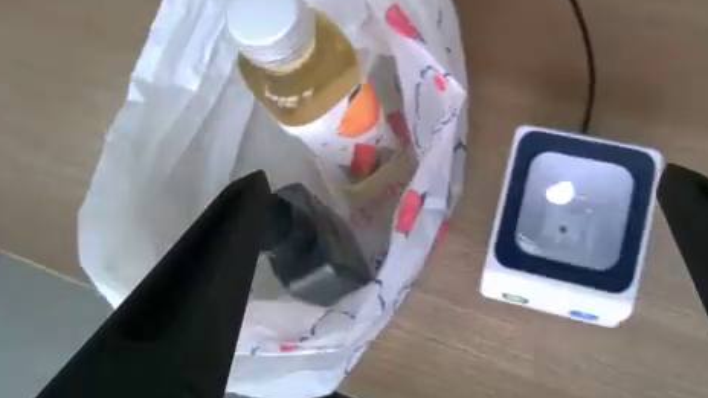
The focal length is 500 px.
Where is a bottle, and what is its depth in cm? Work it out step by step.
Location: (304, 75)
Edges: (268, 112), (350, 43)
Size in the image = sqrt((350 - 268)^2 + (112 - 43)^2) = 107 px
Real size: about 6.2 cm
Distance = focal length * real size / size in the image = 500 * 6.2 / 107 = 29.0 cm
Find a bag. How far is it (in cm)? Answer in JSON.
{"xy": [191, 136], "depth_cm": 42.1}
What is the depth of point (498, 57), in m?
0.43
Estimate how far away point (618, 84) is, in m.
0.41
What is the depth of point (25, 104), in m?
0.46
